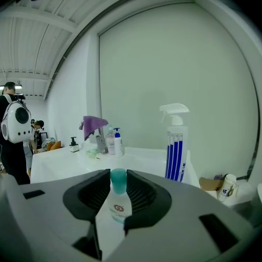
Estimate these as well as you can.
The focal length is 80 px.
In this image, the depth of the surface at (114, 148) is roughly 46.2 cm.
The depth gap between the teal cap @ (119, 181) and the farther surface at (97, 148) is 43.5 cm.
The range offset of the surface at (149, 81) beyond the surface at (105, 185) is 47.8 cm.
